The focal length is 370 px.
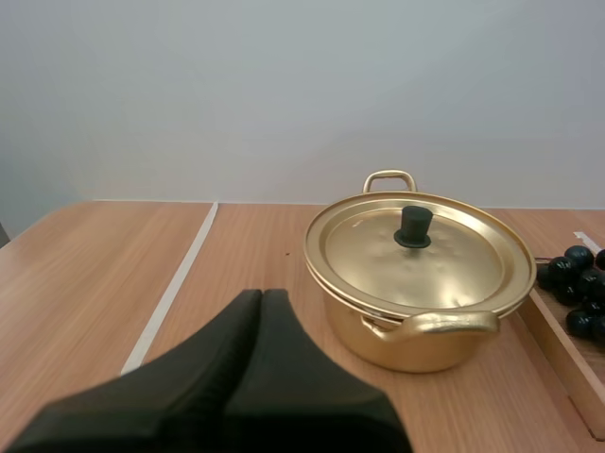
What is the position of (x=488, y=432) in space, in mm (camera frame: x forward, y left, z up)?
(233, -114, -133)

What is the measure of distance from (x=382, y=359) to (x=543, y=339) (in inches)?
5.28

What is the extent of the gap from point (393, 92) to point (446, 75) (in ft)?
0.201

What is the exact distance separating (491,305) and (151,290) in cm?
29.6

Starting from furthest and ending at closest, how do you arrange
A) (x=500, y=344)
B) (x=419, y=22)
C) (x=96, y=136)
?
1. (x=96, y=136)
2. (x=419, y=22)
3. (x=500, y=344)

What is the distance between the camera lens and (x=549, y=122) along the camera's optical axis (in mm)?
437

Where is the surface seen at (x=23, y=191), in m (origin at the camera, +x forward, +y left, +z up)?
(0.523, 0.411, 0.049)

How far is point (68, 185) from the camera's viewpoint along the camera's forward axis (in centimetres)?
51.5

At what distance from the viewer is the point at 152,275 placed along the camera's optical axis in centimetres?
37.7

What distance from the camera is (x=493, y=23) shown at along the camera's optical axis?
0.388m

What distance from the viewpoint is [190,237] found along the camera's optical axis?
440 millimetres

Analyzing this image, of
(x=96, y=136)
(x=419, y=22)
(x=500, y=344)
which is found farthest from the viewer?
(x=96, y=136)

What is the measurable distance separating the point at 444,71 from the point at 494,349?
0.302 metres

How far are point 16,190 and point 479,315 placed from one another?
0.615 m

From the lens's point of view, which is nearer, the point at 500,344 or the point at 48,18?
the point at 500,344

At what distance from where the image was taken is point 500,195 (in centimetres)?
48.7

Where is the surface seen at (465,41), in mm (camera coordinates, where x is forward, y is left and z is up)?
(398, -171, 202)

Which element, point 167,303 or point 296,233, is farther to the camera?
point 296,233

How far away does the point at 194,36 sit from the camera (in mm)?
407

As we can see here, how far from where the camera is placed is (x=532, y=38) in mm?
394

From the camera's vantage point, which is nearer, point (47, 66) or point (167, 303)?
point (167, 303)

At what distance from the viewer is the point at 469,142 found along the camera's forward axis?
453 millimetres

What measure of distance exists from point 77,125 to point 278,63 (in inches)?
10.73
